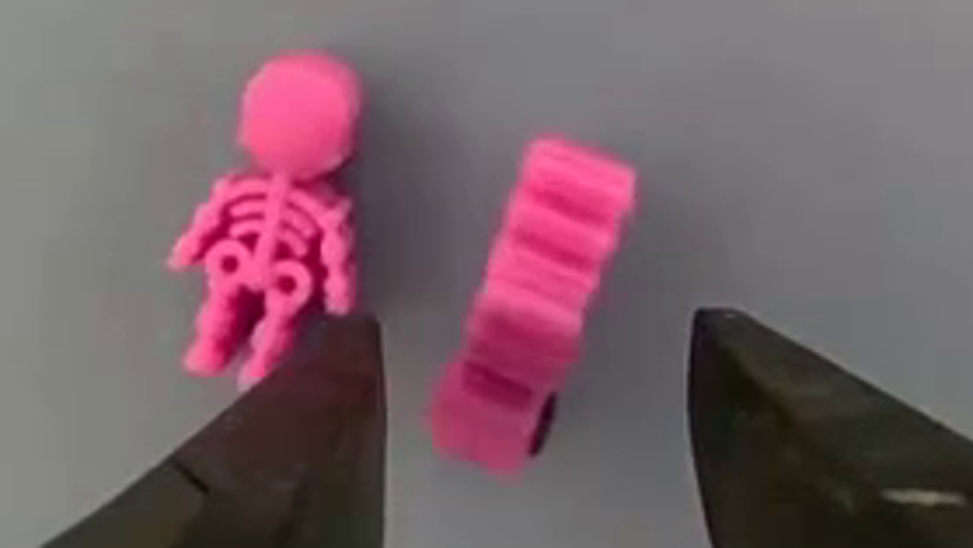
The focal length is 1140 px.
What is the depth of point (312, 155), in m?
0.113
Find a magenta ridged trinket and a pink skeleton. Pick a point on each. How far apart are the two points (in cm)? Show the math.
Magenta ridged trinket: pixel (531, 298), depth ≈ 10.7 cm
Pink skeleton: pixel (259, 232), depth ≈ 11.5 cm
Gap in the image plane ≈ 2.7 cm
Depth gap = 11.5 − 10.7 = 0.8 cm
Total distance = √(gap in the image plane² + depth gap²) = √(2.7² + 0.8²) = 2.8 cm
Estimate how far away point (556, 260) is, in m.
0.107
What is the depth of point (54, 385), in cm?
13.1
